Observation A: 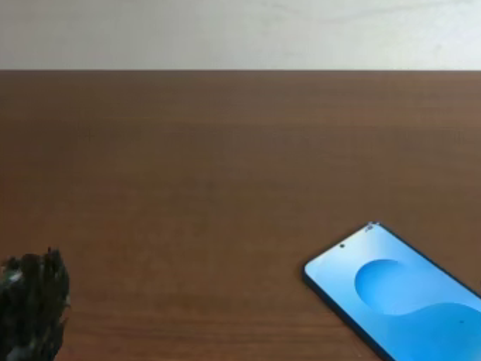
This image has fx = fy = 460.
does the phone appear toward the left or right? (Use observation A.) right
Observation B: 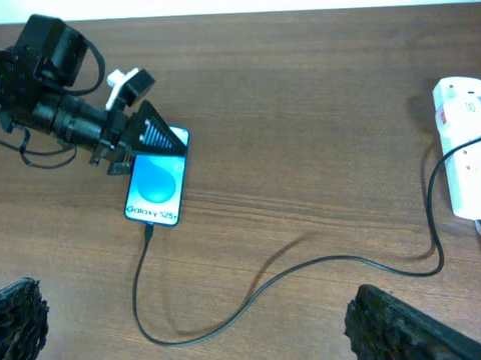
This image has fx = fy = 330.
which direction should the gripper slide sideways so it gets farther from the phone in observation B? right
